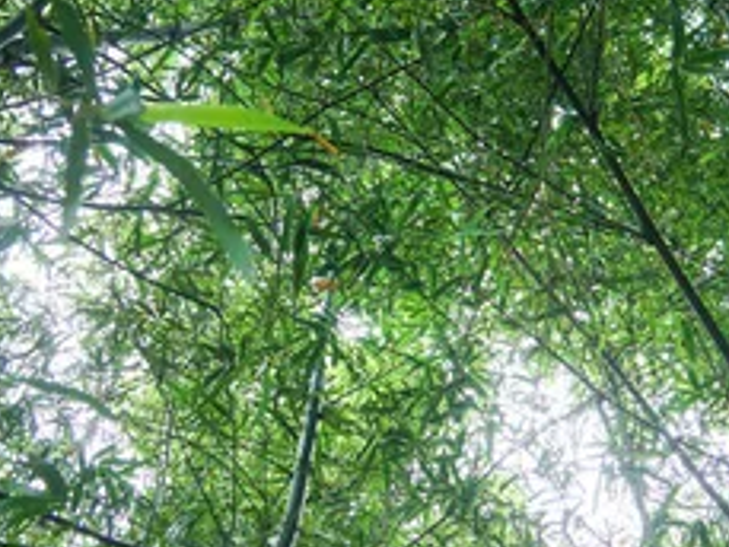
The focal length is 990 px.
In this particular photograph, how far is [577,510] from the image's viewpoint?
2.54 meters

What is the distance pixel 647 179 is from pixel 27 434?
173 cm

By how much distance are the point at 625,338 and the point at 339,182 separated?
2.90 feet

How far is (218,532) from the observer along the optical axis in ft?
7.81

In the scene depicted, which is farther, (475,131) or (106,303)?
(106,303)

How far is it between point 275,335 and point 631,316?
0.96 m

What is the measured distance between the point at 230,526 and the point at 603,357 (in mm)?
1128

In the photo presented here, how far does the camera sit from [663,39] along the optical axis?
2.26 metres

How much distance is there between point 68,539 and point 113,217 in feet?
3.00

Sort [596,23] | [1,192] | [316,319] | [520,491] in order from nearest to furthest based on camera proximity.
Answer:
[1,192], [596,23], [316,319], [520,491]

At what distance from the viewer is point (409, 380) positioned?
9.75ft

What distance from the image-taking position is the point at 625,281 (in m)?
2.41

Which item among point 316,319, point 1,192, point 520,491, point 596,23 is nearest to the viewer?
point 1,192

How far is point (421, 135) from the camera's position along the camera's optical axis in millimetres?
2260

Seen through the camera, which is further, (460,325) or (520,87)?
(460,325)

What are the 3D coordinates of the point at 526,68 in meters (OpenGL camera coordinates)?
(0.34, 0.43, -2.05)

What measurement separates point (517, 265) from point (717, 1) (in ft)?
2.41

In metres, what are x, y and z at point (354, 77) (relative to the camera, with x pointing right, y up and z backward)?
(-0.02, 0.45, -2.28)

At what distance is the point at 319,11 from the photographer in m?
2.27

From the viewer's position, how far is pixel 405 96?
239cm

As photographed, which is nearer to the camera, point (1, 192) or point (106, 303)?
point (1, 192)

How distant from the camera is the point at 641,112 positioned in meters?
2.30

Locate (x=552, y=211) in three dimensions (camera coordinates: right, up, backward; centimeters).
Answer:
(40, 13, -208)
